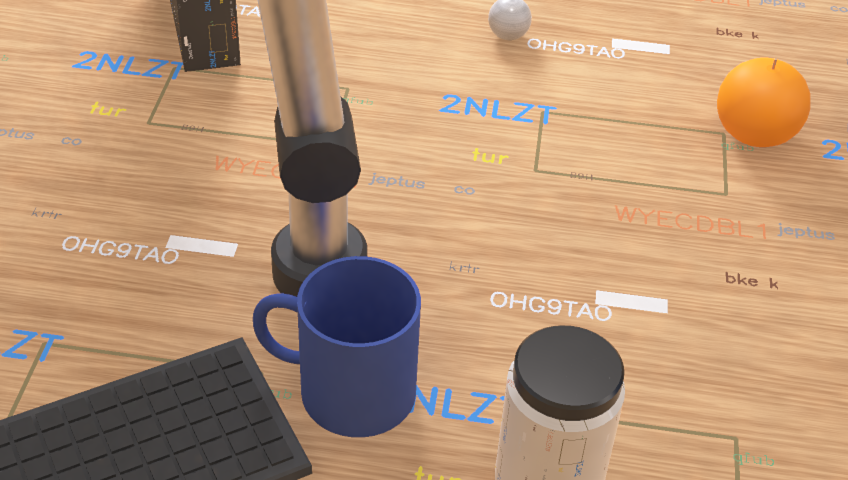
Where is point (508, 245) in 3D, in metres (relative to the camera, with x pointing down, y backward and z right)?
(0.005, -1.063, 0.070)

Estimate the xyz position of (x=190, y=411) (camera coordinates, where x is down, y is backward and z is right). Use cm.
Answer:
(12.1, -90.6, -16.5)

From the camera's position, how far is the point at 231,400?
3.000 feet

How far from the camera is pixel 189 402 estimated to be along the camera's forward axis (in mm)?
914

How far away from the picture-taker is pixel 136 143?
1.137 metres

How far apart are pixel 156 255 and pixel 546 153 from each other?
35.7 cm

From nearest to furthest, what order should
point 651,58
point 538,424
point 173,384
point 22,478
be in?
point 538,424
point 22,478
point 173,384
point 651,58

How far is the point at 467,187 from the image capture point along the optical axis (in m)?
1.112

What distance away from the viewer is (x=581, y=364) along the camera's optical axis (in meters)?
0.807

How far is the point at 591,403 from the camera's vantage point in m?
0.785

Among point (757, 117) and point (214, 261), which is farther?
point (757, 117)

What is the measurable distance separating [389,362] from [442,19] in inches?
20.65

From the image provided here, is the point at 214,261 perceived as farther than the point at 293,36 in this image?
Yes

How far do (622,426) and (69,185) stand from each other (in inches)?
20.05

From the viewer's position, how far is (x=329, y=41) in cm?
86.1

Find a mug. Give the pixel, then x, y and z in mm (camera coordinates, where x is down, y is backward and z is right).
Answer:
(345, 371), at (89, -866, -53)

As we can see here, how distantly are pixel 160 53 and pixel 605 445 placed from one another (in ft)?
2.084

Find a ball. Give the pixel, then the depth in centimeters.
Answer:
[509, 19], 124.0 centimeters

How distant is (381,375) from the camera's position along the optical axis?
2.865ft
